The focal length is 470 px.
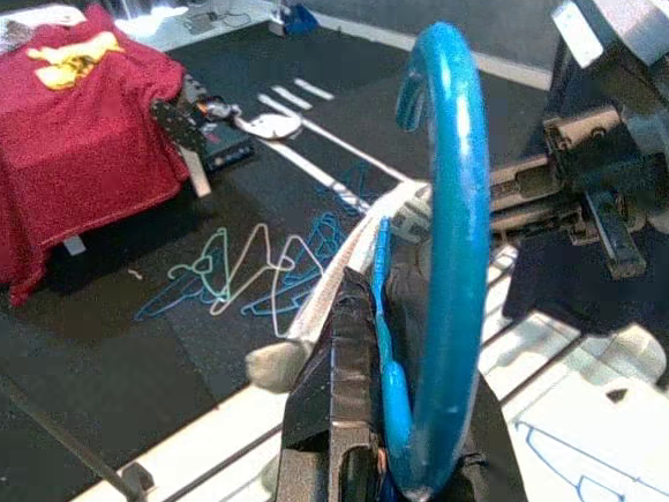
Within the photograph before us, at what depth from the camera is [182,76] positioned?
4.518 feet

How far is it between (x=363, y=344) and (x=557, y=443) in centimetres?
108.3

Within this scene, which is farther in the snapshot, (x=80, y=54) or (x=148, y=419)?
(x=80, y=54)

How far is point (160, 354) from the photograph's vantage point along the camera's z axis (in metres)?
1.14

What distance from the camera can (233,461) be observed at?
3.047 feet

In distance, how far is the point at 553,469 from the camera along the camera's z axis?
0.94m

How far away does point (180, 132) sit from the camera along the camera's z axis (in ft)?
3.98

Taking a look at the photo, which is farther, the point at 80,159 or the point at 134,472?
the point at 80,159

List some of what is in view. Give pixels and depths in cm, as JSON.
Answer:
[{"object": "hook", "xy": [444, 200], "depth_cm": 5.4}]

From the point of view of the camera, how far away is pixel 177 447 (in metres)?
0.97

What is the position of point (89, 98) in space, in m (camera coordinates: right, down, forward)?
(-0.655, -0.407, 1.229)

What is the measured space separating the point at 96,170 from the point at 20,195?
7.45 inches

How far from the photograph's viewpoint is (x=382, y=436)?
6.1cm

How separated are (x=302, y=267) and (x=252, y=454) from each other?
1.715 feet

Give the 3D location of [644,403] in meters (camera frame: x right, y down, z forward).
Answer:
(0.675, 0.332, 1.030)

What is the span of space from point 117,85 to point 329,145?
2.560ft

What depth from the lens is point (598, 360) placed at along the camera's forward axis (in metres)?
1.11

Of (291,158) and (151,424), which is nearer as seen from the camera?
(151,424)
